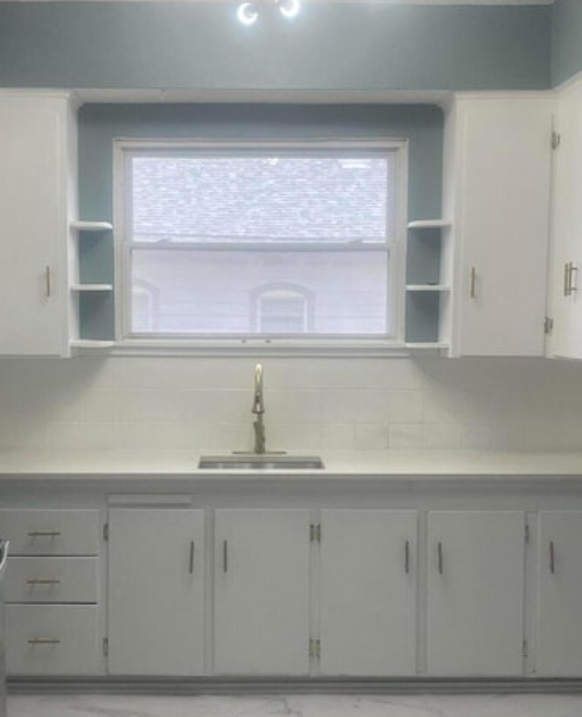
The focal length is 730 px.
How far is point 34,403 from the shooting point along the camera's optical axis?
3241 mm

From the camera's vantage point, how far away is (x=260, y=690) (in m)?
2.85

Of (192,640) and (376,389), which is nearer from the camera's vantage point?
(192,640)

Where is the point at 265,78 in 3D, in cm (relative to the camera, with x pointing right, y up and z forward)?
(-11, 114, 295)

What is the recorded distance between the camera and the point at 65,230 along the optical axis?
2934 mm

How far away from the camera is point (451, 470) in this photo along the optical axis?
2.89m

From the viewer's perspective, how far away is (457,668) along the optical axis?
288 cm

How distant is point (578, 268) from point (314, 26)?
142 cm

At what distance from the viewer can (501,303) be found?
304 cm

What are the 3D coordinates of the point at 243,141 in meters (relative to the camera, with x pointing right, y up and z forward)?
(-0.22, 0.97, 3.25)

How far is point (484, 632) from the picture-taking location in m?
2.88

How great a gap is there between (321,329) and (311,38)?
48.5 inches

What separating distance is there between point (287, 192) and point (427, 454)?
1323mm

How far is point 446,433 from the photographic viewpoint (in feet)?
11.0

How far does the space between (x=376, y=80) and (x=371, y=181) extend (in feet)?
1.56

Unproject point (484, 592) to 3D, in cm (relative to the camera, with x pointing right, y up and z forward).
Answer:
(74, -90, 288)

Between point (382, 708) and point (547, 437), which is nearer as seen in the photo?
point (382, 708)

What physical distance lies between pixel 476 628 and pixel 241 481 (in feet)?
3.53

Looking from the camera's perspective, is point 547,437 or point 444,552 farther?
point 547,437

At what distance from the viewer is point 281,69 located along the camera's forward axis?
2.95 meters

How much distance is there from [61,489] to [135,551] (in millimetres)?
373
